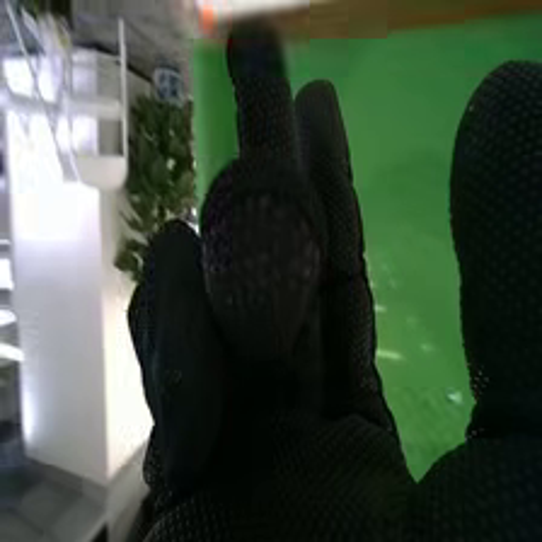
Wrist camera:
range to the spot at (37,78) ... 2.2 m
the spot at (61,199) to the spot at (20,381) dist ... 1.1 m
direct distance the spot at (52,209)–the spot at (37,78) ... 0.6 m
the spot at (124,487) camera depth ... 2.6 m
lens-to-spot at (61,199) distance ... 2.4 m
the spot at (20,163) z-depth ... 2.4 m
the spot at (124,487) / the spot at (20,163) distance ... 1.9 m
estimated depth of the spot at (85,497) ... 2.5 m
